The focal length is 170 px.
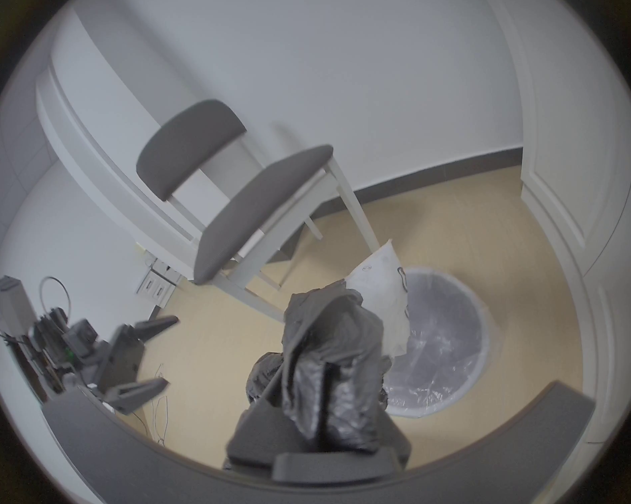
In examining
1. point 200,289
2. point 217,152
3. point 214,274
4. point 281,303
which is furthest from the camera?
point 200,289

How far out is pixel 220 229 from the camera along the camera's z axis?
1.173 ft

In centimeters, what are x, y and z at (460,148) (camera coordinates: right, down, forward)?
(59.2, -42.0, 51.0)

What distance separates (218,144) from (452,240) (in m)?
0.848

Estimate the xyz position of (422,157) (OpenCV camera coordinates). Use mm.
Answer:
(447, -394, 601)

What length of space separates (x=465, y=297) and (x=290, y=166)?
403 mm

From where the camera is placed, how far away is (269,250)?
33.6cm

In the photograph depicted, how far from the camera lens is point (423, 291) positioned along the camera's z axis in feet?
0.881

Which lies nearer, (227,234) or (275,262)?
(227,234)

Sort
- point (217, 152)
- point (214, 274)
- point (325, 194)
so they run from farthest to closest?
1. point (217, 152)
2. point (325, 194)
3. point (214, 274)

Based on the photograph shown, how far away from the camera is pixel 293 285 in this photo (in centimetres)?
78.6

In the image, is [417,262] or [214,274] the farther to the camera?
[417,262]

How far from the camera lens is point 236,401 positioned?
53.2cm

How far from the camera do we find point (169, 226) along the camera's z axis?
97.9 cm

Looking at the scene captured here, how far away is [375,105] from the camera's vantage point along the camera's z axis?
49.3cm

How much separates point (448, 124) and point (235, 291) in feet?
2.878

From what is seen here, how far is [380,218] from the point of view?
2.425ft

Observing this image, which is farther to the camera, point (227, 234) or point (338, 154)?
point (338, 154)

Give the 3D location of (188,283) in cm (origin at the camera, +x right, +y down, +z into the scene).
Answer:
(-151.9, 37.3, 177.3)

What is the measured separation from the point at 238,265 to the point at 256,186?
0.221 metres

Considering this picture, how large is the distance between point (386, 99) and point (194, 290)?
2.021 meters

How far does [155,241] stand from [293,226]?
123.1cm

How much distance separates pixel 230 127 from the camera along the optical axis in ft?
1.567
